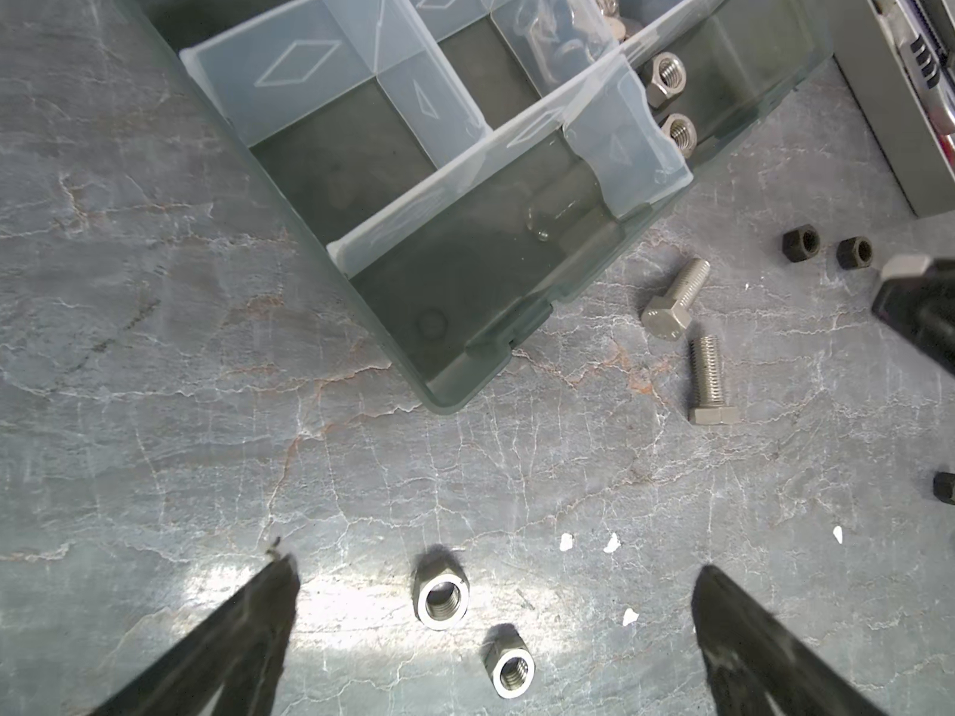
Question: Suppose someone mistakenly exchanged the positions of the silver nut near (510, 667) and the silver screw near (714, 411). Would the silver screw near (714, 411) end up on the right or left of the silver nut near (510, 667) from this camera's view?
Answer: left

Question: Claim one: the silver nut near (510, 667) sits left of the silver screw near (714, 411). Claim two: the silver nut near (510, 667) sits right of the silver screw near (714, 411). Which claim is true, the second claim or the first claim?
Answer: the first claim

